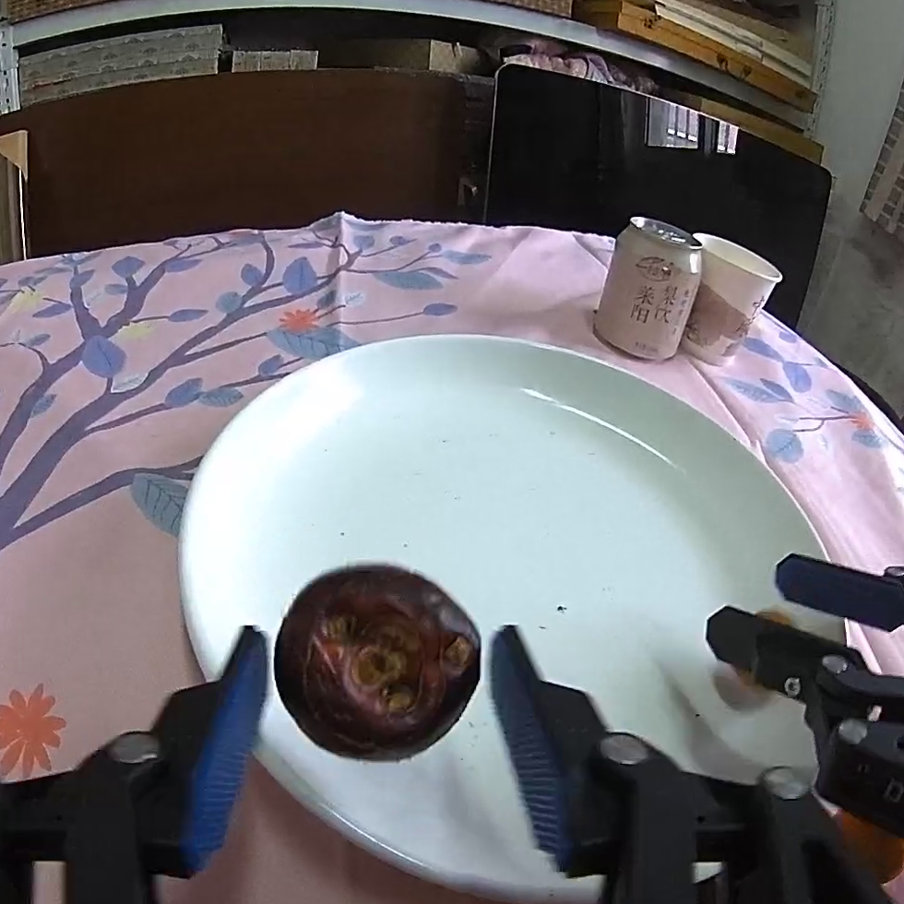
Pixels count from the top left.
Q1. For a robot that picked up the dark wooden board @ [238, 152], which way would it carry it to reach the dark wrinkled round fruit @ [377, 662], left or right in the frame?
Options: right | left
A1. right

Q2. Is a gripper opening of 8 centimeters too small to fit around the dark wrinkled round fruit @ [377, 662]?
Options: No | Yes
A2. No

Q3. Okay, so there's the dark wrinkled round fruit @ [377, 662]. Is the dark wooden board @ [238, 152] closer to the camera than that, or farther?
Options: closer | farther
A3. farther

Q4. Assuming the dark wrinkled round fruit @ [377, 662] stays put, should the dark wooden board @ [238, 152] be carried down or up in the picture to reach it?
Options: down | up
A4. down

